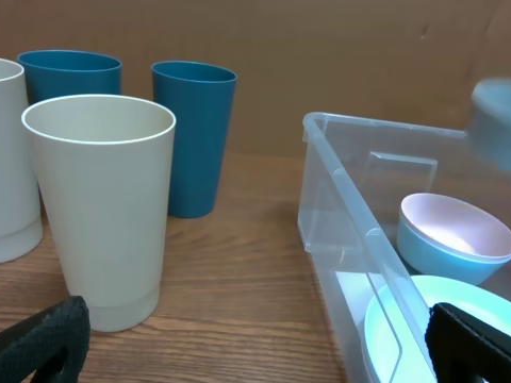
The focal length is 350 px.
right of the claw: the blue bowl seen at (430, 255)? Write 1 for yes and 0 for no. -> 1
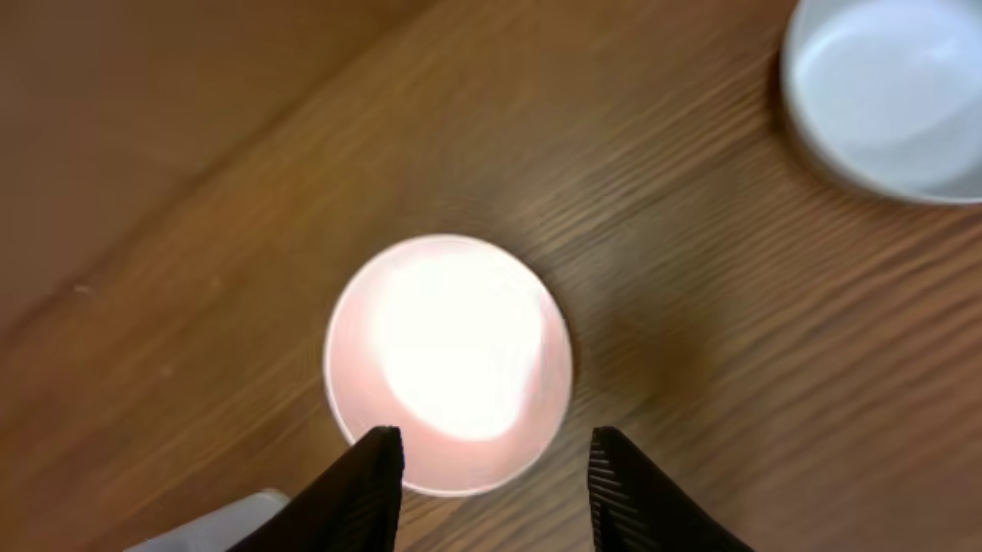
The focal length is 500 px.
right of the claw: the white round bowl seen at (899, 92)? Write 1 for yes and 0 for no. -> 1
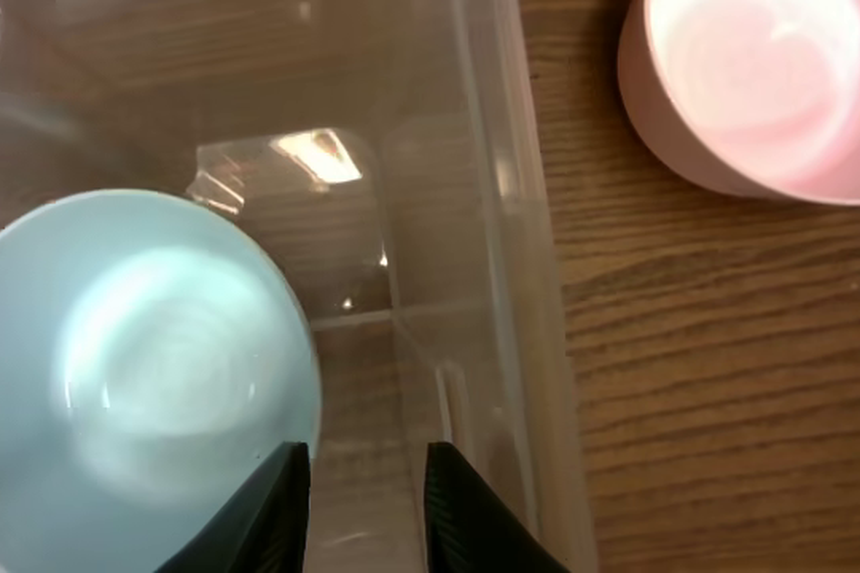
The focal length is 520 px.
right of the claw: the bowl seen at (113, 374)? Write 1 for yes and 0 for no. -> 0
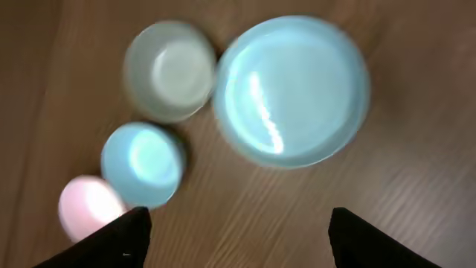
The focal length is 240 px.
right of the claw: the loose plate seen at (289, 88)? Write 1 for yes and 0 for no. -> 1
